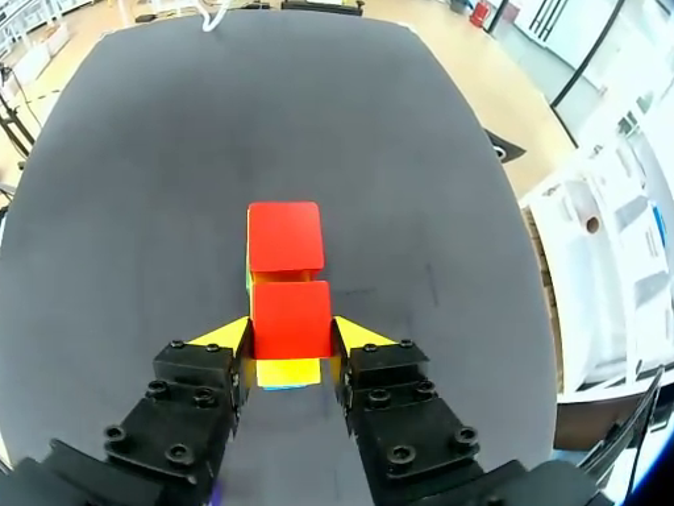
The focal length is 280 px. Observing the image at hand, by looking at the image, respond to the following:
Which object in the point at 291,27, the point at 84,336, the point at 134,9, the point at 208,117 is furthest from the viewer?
the point at 134,9

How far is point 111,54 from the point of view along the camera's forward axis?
0.264 meters

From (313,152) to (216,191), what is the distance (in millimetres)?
107

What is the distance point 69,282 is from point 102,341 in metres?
0.070

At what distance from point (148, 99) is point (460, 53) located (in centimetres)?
288.7

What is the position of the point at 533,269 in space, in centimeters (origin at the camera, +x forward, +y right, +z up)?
(28.9, 25.1, -2.9)

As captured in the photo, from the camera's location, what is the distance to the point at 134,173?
0.718 feet

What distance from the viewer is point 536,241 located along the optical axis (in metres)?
1.282

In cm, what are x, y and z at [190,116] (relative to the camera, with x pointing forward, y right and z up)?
(25.5, -16.4, 15.2)

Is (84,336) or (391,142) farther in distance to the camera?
(391,142)

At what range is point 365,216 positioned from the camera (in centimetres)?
25.9

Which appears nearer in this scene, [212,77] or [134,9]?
[212,77]

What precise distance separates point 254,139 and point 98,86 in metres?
0.294

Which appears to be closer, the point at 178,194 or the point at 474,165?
the point at 178,194

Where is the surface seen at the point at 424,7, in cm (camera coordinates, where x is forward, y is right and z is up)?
(243.0, 129.5, 309.8)

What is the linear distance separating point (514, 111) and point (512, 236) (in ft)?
7.802

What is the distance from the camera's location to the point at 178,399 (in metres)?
0.061

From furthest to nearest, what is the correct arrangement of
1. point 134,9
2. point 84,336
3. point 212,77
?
point 134,9 > point 212,77 > point 84,336

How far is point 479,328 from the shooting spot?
0.247 meters

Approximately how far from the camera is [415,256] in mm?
257

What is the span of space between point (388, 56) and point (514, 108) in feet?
7.608

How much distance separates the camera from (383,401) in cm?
6.8

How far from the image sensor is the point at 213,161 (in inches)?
9.57
